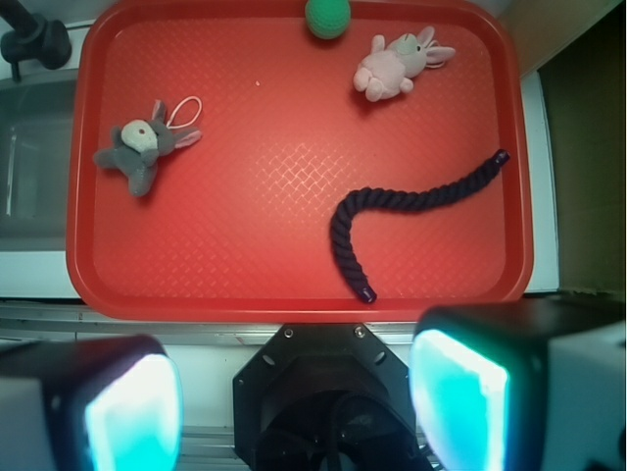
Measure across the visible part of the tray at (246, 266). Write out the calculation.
Real size ≈ 40.9 cm
Opposite edges: (72, 160), (526, 160)
Apparent size = 526 − 72 = 454 px
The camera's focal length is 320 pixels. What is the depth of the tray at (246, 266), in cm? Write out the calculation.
Distance = focal length × real size / apparent size = 320 × 40.9 / 454 = 28.8 cm
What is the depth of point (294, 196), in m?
0.291
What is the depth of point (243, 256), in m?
0.287
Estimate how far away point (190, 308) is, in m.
0.274
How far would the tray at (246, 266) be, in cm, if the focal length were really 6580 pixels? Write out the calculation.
Distance = focal length × real size / apparent size = 6580 × 40.9 / 454 = 592.8 cm
